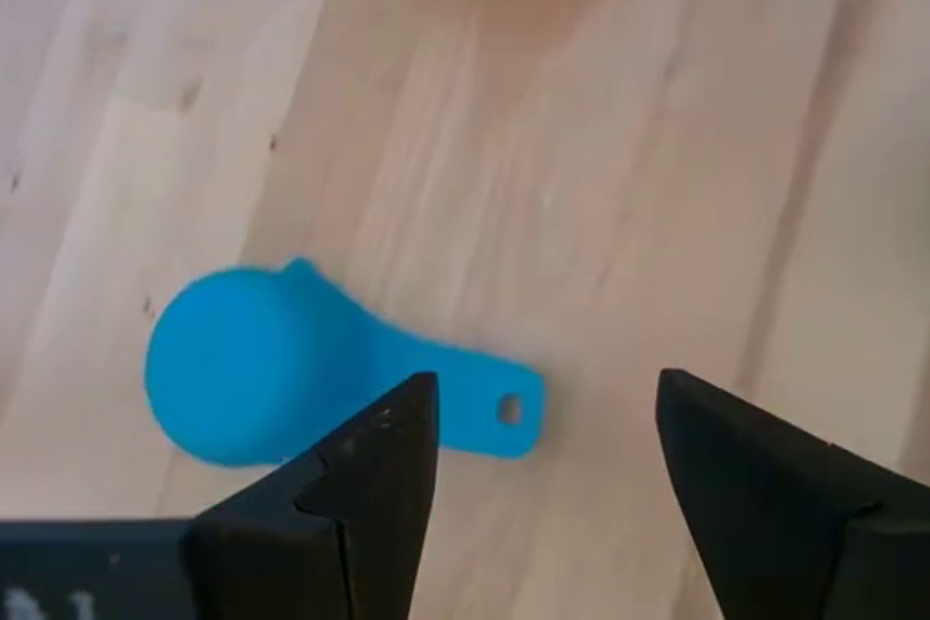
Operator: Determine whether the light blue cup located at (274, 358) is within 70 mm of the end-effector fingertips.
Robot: no
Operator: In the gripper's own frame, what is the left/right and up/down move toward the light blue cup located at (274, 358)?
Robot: 77 mm to the left and 24 mm down
